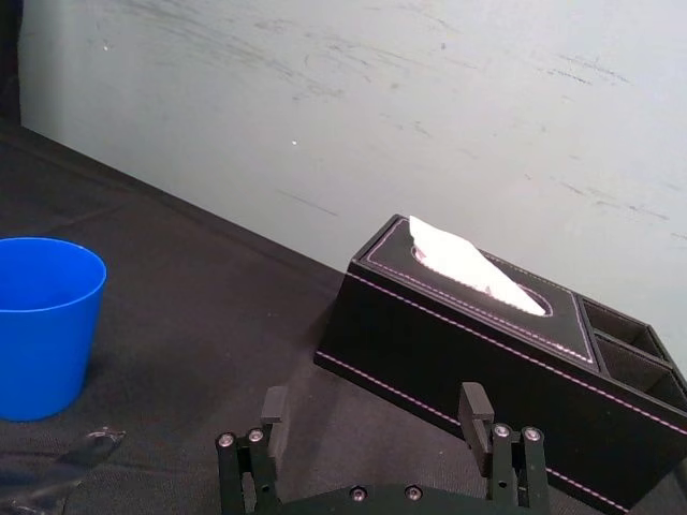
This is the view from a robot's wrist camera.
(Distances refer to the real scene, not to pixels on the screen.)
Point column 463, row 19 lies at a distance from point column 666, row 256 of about 42.3 cm.
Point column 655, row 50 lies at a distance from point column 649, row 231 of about 22.5 cm.
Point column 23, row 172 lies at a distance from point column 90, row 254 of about 30.4 cm.
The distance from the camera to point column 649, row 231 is 56.9 cm.
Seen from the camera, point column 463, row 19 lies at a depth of 55.5 cm.
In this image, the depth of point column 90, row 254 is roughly 22.5 cm.
